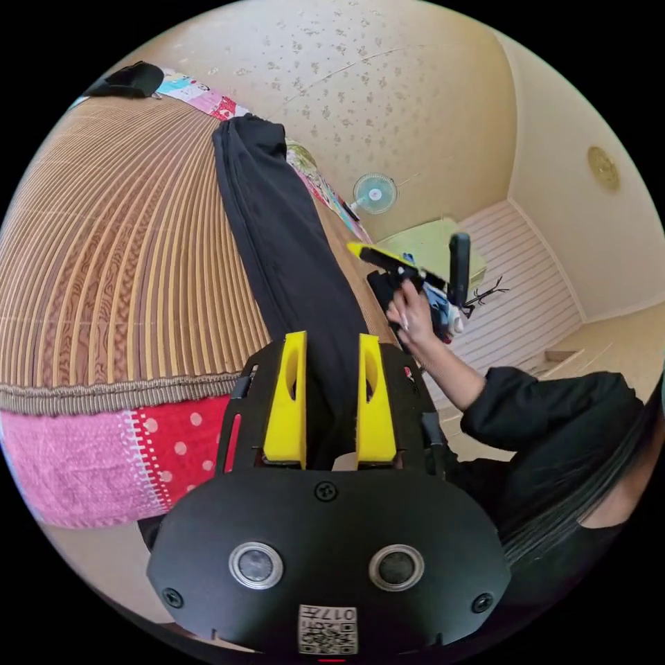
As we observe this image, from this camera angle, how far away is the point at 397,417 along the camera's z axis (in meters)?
0.07

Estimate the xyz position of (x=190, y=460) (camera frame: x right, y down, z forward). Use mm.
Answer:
(-90, 76, 87)

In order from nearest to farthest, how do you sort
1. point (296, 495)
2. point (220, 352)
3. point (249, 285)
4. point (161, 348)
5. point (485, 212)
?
point (296, 495) < point (161, 348) < point (220, 352) < point (249, 285) < point (485, 212)

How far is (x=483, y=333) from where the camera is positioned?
208.8 centimetres

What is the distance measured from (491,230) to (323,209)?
9.153ft

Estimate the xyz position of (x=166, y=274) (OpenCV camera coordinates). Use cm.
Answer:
(-13.3, -5.0, 11.6)

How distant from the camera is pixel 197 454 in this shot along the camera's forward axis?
0.304ft

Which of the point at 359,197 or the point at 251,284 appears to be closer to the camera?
the point at 251,284

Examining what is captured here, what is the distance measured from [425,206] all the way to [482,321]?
63.05 inches

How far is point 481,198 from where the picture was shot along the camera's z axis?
1.79 m

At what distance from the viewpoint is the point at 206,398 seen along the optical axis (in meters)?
0.11

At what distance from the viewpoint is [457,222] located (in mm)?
2225

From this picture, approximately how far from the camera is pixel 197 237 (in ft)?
0.51

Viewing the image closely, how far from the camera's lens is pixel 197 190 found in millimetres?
174

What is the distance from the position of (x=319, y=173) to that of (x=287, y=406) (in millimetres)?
1795

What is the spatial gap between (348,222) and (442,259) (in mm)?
1508

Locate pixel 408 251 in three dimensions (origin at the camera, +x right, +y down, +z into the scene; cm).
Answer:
(90.4, -107.2, 217.1)

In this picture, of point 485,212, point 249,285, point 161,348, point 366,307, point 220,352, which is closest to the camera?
point 161,348

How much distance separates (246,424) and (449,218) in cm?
302.8

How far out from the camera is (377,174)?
1.22m

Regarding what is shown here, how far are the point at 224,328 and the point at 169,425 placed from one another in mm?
86

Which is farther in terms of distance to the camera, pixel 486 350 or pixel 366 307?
pixel 486 350

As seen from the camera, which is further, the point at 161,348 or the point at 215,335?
the point at 215,335
